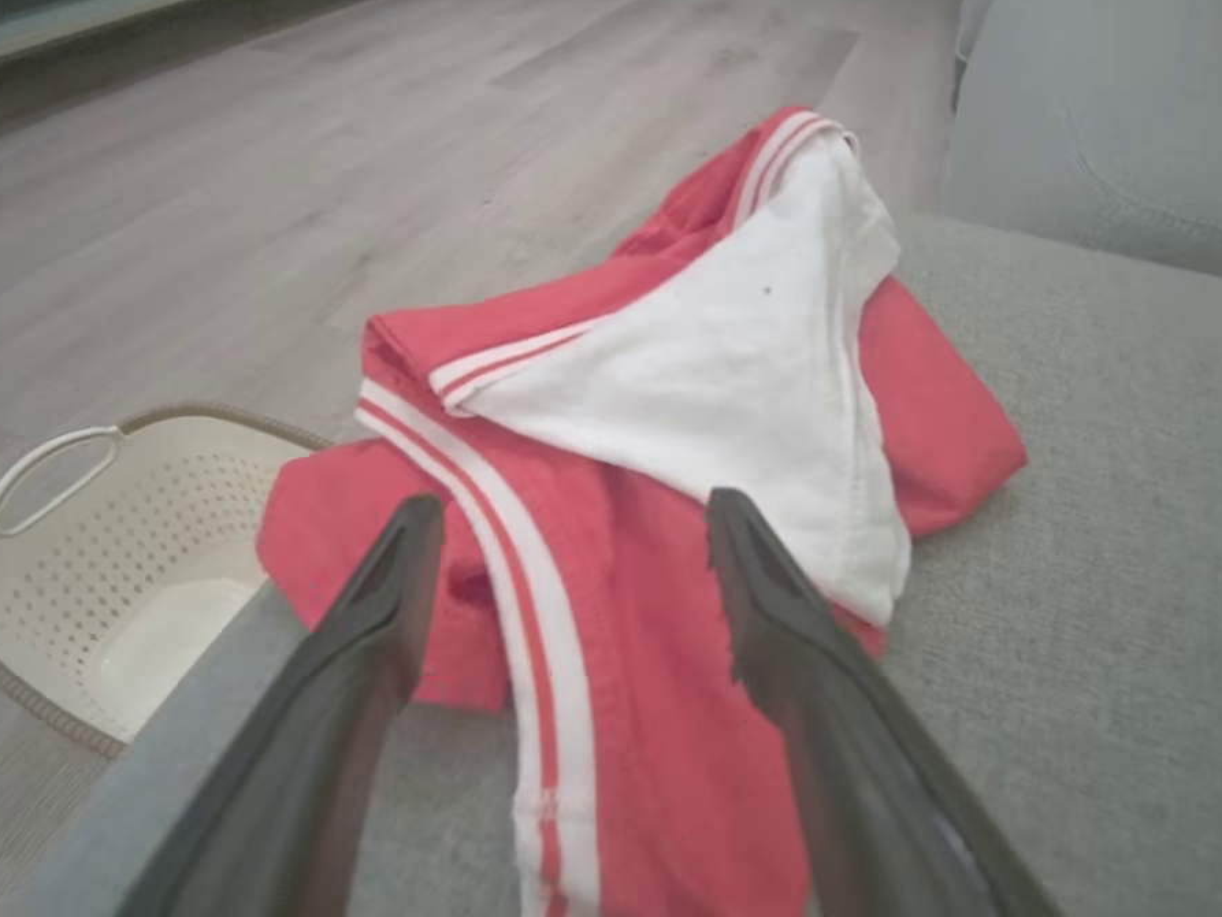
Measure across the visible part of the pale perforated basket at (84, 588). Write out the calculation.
Real span ≈ 24.2 cm
Edge pixels: (6, 690), (225, 408)
Span in pixels = √((225 - 6)² + (690 - 408)²) = 357 px
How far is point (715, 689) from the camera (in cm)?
13.6
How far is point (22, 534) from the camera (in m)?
0.47
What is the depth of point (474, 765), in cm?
14.6
